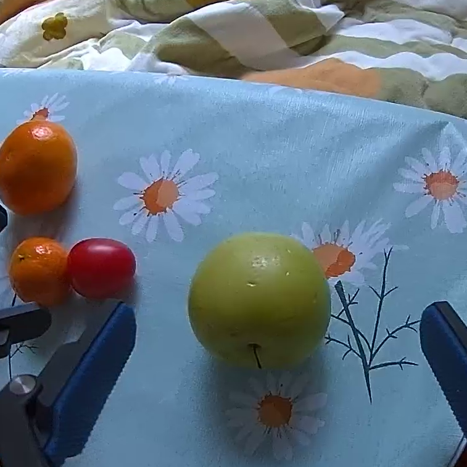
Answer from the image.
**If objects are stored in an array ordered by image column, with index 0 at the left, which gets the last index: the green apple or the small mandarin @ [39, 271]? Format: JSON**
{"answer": "the green apple"}

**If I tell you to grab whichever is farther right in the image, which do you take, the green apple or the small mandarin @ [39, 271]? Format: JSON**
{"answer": "the green apple"}

